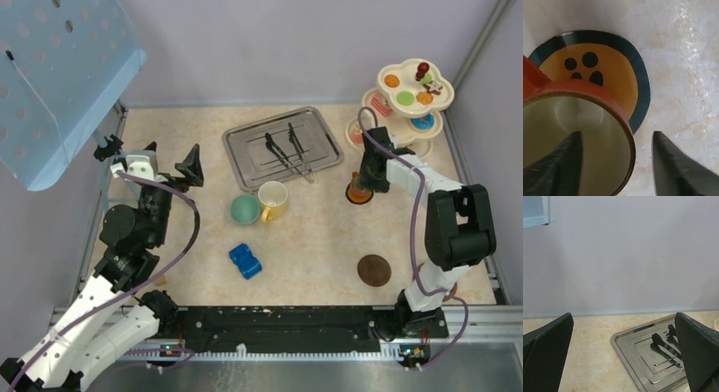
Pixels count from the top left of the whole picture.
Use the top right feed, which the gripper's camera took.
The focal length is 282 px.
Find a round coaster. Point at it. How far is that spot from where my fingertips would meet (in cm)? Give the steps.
Where the fingertips would meet: pixel (617, 136), depth ≈ 14.9 cm
Round coaster: pixel (635, 79), depth ≈ 17.7 cm
Ahead = object depth - fingertip depth = 17.7 - 14.9 = 2.8 cm
Right of the fingertips ≈ 1.0 cm
Down from the fingertips ≈ -3.2 cm
Distance = √(ahead² + right² + down²) = √(2.8² + 1.0² + (-3.2)²) = 4.4 cm
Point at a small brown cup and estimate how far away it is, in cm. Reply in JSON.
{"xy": [606, 151], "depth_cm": 15.3}
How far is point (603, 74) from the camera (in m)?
0.17
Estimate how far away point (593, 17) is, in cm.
16.3
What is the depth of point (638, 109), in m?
0.18
